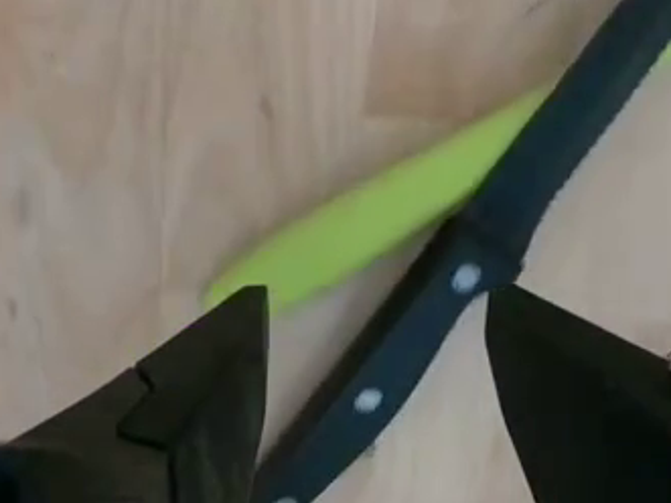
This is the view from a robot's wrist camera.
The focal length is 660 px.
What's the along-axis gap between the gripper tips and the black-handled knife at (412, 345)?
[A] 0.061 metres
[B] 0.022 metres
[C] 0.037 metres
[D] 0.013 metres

C

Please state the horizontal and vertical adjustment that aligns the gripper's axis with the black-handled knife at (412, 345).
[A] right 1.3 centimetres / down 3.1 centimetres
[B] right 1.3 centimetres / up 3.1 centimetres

A

